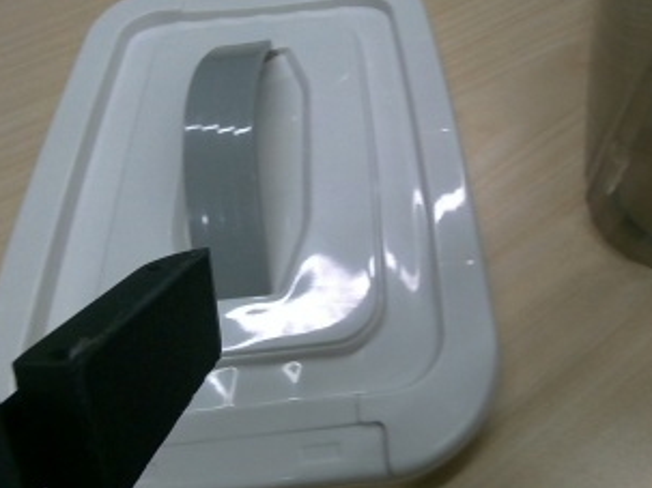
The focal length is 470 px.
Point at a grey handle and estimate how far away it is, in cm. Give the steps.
Position in the image: (227, 179)
Opposite edges: (183, 168), (258, 170)
Span in pixels = √((258 − 183)² + (170 − 168)²) = 75 px
Actual span ≈ 2.6 cm
Distance from the camera = focal length × actual span / span in pixels = 470 × 2.6 / 75 = 16.3 cm
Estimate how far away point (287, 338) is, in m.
0.155
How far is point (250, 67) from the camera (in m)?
0.181
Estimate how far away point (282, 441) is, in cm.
13.8
